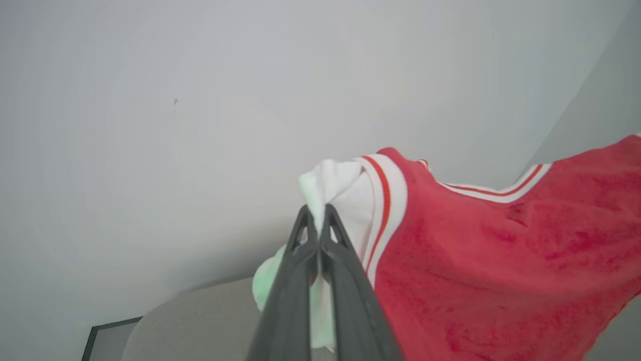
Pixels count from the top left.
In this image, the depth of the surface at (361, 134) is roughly 440 millimetres.
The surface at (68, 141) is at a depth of 341 millimetres.
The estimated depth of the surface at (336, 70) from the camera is 355 millimetres.
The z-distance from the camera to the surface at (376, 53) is 352 millimetres.
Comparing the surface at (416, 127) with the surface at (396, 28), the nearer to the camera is the surface at (396, 28).
